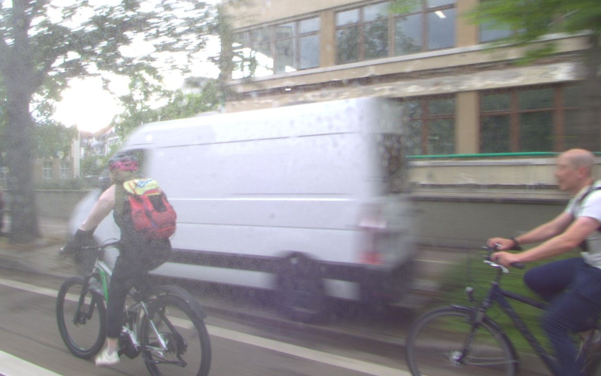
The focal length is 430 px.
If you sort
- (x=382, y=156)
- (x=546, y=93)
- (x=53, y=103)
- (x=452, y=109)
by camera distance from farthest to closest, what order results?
1. (x=53, y=103)
2. (x=452, y=109)
3. (x=546, y=93)
4. (x=382, y=156)

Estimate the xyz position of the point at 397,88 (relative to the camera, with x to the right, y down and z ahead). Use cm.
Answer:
(403, -403, 1847)

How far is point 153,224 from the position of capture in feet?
9.59

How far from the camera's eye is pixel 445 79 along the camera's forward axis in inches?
694

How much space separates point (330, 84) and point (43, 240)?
556 inches

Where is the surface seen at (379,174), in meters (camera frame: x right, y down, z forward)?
(0.83, -0.14, 4.66)

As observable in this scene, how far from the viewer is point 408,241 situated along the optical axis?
215 inches

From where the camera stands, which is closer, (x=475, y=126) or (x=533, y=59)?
(x=533, y=59)

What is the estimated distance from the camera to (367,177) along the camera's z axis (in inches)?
180

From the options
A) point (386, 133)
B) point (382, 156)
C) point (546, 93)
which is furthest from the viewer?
point (546, 93)

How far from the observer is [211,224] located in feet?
17.7

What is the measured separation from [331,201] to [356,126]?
32.0 inches

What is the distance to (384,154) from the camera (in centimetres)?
458

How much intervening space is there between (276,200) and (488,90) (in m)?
14.7

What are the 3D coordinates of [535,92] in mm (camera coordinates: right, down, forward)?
(8731, -3435, 16970)

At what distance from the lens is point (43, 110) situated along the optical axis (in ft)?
132

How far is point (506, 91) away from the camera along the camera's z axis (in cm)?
1686

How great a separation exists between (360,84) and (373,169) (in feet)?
50.7

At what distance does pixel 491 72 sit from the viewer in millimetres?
16937

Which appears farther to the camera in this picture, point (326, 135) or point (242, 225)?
point (242, 225)

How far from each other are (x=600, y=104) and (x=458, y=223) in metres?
4.62

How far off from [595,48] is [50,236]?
33.4 feet

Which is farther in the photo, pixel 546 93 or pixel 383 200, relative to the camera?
pixel 546 93
